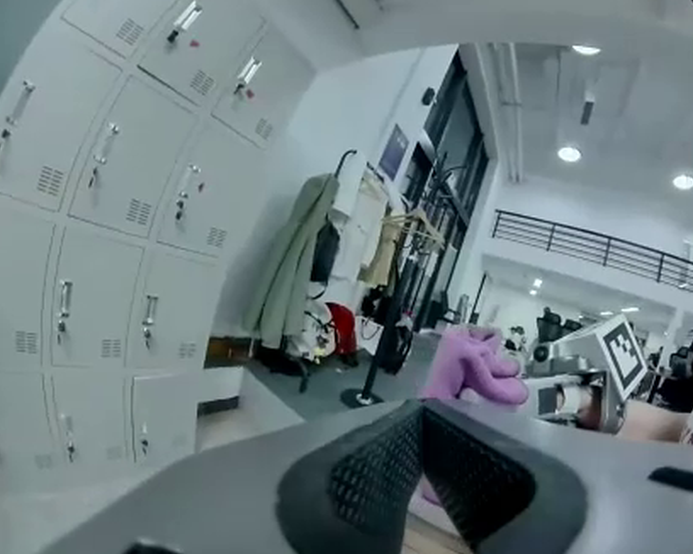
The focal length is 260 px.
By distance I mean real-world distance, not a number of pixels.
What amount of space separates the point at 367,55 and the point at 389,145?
77.5 centimetres

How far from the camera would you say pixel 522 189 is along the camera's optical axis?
4.894m

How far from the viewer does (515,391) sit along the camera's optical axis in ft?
0.463

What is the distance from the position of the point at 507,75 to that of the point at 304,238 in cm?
418.3

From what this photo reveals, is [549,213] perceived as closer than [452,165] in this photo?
No

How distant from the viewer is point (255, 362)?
5.624ft

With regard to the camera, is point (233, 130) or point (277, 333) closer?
point (233, 130)

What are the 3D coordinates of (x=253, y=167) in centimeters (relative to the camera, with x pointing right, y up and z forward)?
(-38.3, 42.9, 100.6)

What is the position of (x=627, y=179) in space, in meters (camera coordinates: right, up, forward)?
(5.607, 2.128, 3.053)

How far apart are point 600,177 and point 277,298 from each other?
6.504 metres

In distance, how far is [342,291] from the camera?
2234 mm

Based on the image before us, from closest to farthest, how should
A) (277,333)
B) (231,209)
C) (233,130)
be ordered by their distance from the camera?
(233,130) → (231,209) → (277,333)

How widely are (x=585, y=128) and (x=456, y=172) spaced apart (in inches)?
105.36

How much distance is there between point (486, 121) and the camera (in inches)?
146.42

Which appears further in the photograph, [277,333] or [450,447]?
[277,333]

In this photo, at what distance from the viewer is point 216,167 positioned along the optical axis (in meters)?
0.900

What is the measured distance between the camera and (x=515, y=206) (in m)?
4.938

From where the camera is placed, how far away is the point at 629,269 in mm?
3304

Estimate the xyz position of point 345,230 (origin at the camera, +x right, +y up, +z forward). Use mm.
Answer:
(-11, 300, 1667)

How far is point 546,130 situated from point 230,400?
6.036 m

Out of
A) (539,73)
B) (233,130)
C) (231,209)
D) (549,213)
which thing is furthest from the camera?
(549,213)

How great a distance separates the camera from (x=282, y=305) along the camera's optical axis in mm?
1461

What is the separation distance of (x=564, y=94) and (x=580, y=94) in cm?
25.9
